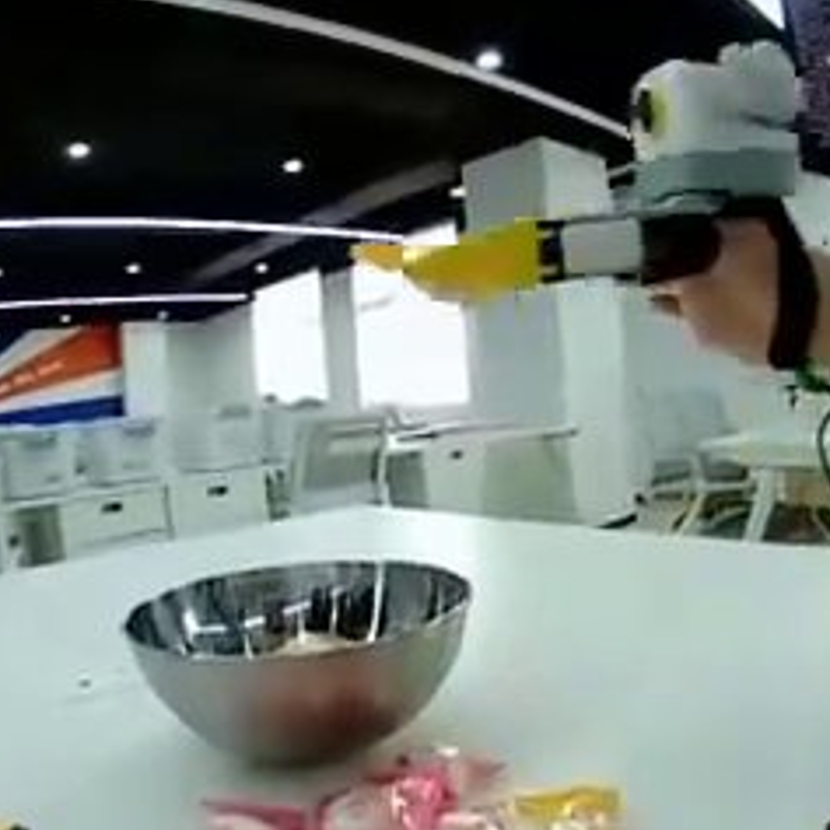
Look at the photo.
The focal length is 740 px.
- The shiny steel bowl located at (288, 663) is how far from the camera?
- about 32.2 centimetres
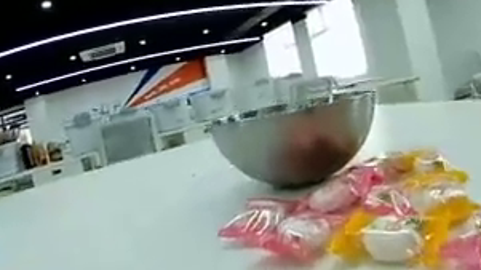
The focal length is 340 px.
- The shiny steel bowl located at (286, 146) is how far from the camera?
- about 31.3 centimetres
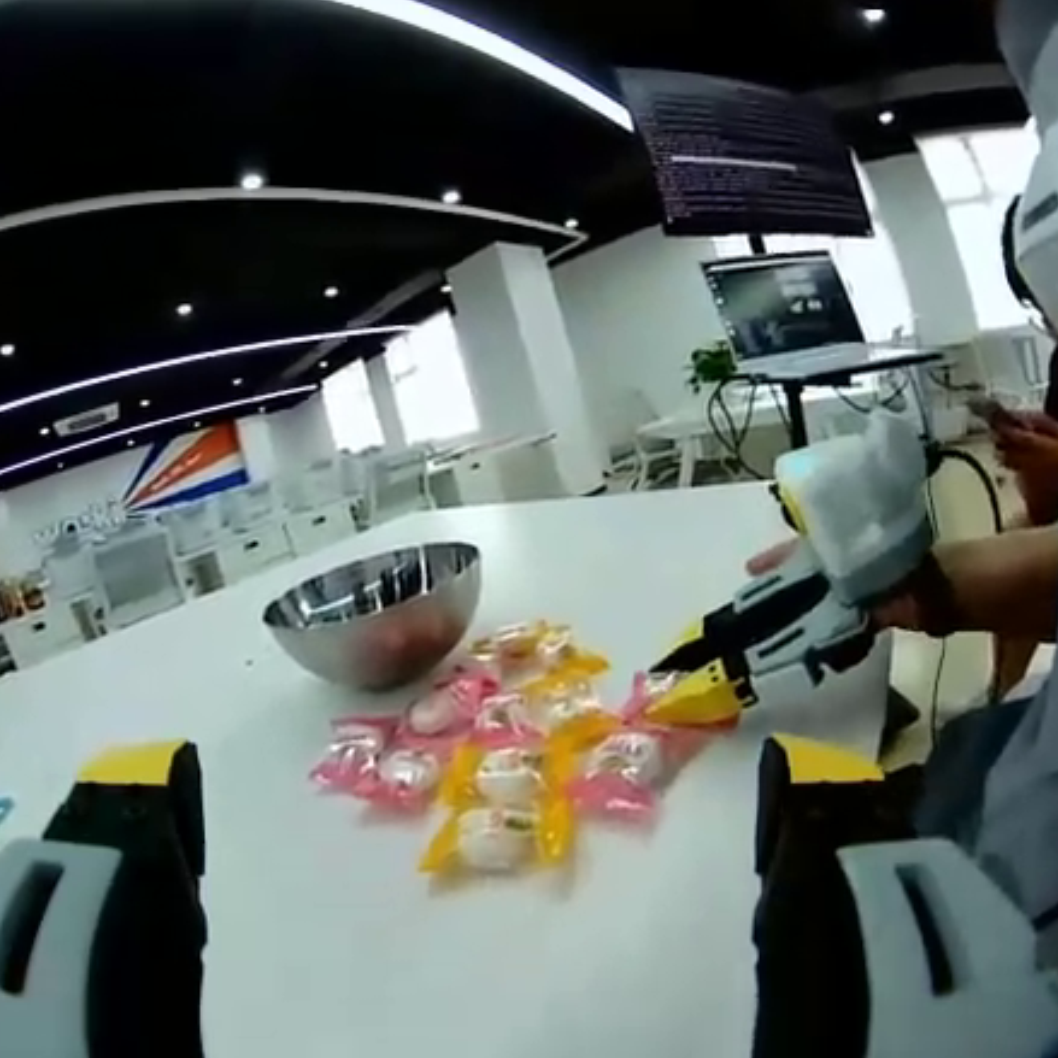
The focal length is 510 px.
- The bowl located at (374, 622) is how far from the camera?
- about 35.0 centimetres
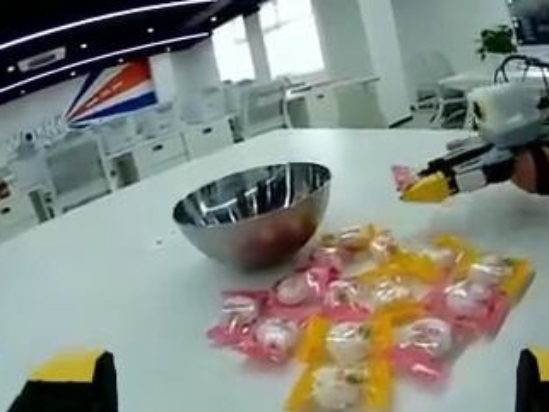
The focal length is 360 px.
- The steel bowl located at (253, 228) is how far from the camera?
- about 35.5 centimetres
